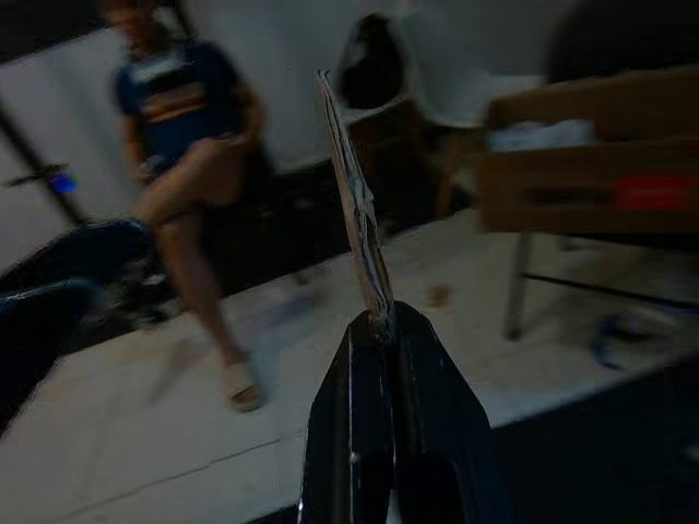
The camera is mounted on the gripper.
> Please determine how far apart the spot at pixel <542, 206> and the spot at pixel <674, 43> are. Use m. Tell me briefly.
Just about 0.434 metres.
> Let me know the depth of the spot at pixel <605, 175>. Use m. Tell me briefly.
Maybe 0.840 metres.
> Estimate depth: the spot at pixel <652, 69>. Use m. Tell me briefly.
0.941 metres, roughly.
